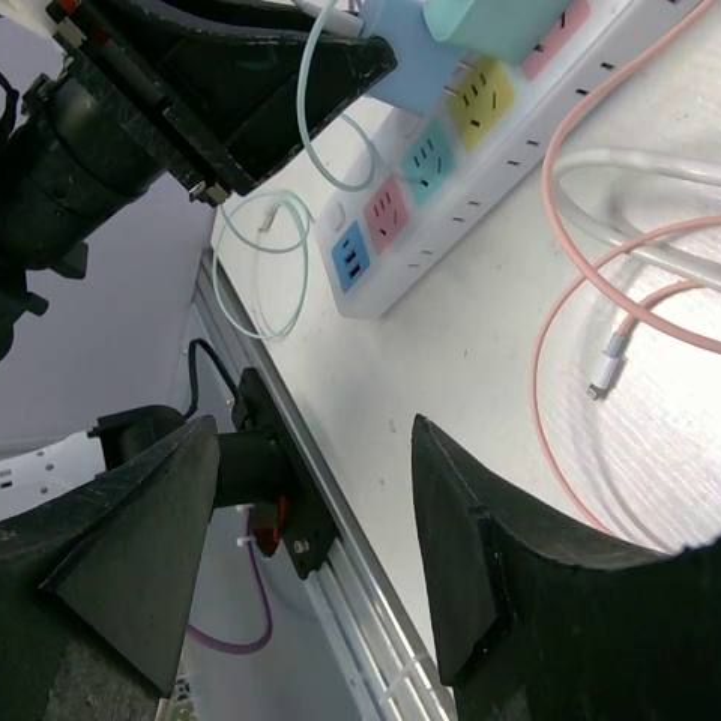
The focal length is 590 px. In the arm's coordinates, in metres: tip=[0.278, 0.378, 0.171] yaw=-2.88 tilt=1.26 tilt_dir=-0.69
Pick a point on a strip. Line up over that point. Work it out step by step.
Strip: at (472, 150)
Spot straight below the gripper: (677, 408)
Offset right in the image ≈ -0.076 m
Offset up in the image ≈ 0.116 m
Image right, in the arm's axes = (cos(yaw), sin(yaw)) = (cos(-2.88), sin(-2.88)) = (-0.966, -0.259)
Image up, in the arm's axes = (-sin(yaw), cos(yaw)) = (0.259, -0.966)
Move = offset right · image right + offset up · image up = -0.076 · (-0.966, -0.259) + 0.116 · (0.259, -0.966) = (0.103, -0.092) m
Target = tip + move = (0.278, 0.378) + (0.103, -0.092) = (0.381, 0.286) m
Length of the move = √(0.103² + (-0.092)²) = 0.138 m
Already lined up (within 0.02 m)? 0.138 ≥ 0.02, so no
